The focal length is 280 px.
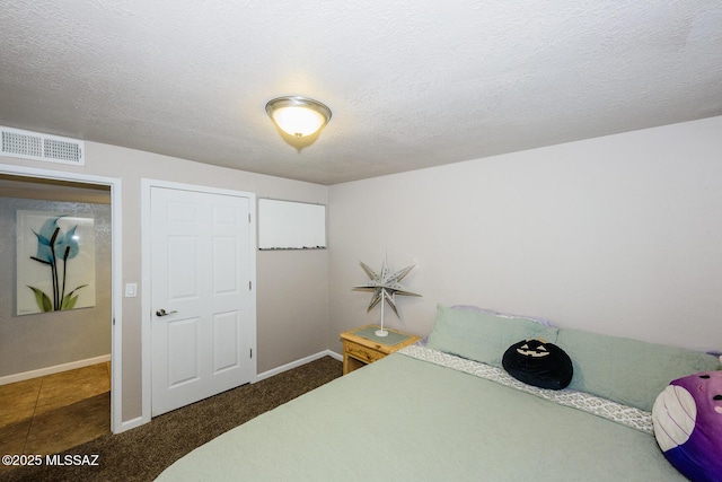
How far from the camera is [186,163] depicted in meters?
2.68

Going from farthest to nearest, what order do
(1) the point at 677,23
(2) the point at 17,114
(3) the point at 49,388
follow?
(3) the point at 49,388 → (2) the point at 17,114 → (1) the point at 677,23

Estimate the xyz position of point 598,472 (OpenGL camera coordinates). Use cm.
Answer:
(97, -94, -116)

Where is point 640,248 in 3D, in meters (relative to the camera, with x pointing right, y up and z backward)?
(1.88, -0.05, -1.91)

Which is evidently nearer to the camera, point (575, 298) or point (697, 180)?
point (697, 180)

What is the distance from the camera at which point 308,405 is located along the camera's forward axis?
1.59 meters

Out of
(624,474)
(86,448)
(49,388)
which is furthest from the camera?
(49,388)

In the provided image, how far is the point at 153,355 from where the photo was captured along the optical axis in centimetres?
252

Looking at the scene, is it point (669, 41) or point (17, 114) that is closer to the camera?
point (669, 41)

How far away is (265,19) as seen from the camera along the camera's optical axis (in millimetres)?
944

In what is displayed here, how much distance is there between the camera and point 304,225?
3.64m

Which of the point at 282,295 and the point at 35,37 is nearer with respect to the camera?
the point at 35,37

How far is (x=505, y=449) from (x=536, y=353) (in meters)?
0.78

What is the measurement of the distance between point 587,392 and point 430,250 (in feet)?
5.29

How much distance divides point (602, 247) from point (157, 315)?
3.64 m

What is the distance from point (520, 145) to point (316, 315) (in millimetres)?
2994

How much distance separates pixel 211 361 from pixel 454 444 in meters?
2.51

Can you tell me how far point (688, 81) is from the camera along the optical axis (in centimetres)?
132

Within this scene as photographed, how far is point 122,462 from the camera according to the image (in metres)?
2.02

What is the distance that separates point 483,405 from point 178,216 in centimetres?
285

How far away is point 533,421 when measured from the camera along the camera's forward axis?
4.79ft

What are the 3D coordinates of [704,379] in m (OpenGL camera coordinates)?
(1.57, -0.63, -1.30)

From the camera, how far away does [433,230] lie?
2.92 m
